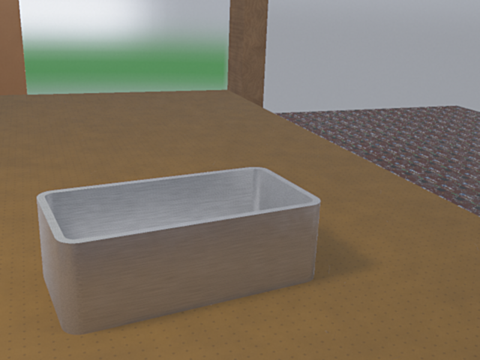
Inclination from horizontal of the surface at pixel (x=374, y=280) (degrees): 0
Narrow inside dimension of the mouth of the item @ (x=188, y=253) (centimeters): 15
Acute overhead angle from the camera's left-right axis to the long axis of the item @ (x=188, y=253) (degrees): 27
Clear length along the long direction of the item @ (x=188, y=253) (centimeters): 30
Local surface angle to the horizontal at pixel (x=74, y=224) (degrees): 90
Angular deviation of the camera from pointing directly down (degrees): 71
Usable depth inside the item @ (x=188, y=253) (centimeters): 10
